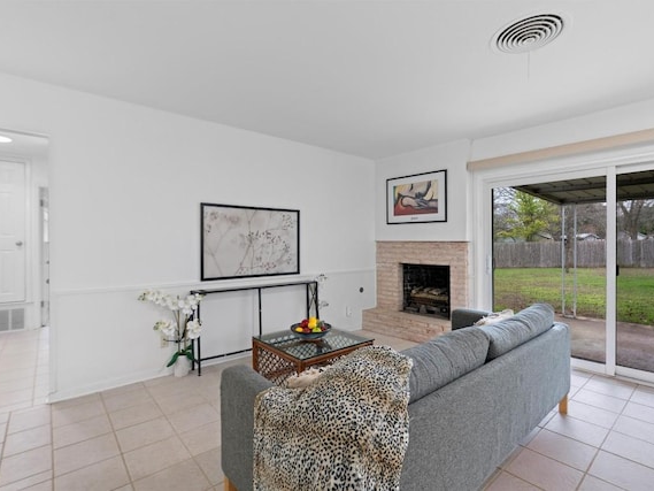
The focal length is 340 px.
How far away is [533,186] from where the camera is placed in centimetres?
358

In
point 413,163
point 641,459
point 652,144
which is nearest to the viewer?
point 641,459

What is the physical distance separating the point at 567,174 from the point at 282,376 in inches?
129

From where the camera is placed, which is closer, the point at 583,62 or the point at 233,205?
the point at 583,62

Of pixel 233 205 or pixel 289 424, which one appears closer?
pixel 289 424

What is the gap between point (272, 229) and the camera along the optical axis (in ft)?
12.7

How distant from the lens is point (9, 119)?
2546 millimetres

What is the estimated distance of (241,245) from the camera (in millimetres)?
3616

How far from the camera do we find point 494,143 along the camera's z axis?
3726mm

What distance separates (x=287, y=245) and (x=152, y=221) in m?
1.44

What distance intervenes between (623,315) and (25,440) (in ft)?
15.4

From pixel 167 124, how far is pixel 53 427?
2.49 m

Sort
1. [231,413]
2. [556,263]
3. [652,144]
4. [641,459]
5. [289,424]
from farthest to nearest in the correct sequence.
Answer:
[556,263] → [652,144] → [641,459] → [231,413] → [289,424]

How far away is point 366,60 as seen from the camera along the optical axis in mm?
2218

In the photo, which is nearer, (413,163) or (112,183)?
(112,183)

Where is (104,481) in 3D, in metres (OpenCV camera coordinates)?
(-1.15, 1.22, 1.80)

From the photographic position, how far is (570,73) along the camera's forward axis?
232cm

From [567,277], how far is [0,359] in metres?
5.80

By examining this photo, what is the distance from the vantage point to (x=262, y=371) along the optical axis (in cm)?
275

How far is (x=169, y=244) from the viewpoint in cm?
319

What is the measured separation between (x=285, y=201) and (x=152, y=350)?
79.6 inches

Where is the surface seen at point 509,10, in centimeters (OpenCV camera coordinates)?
(94, -120, 172)

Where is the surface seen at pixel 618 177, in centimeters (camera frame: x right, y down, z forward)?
(264, -61, 301)
